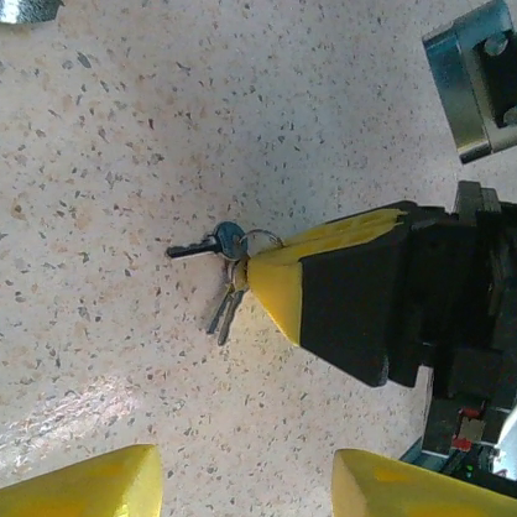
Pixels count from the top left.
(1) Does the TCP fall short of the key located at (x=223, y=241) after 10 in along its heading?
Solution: no
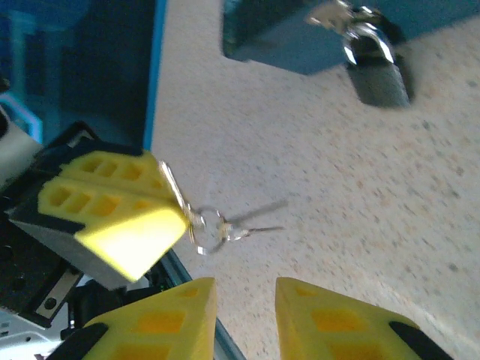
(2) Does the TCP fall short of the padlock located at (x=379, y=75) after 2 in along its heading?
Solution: yes
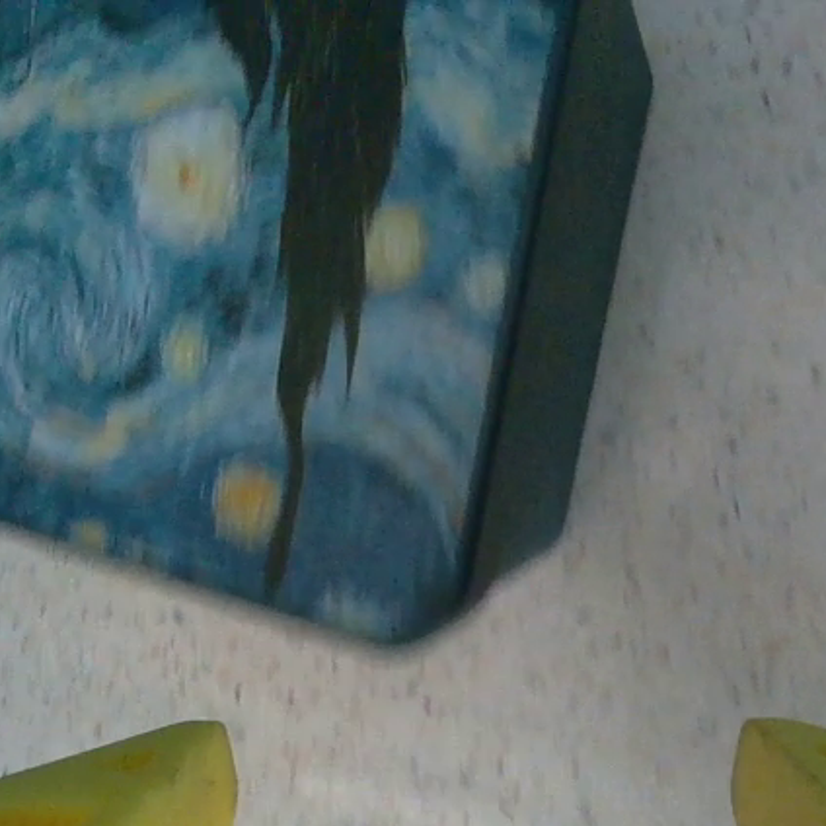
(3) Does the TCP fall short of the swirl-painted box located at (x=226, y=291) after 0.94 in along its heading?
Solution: yes
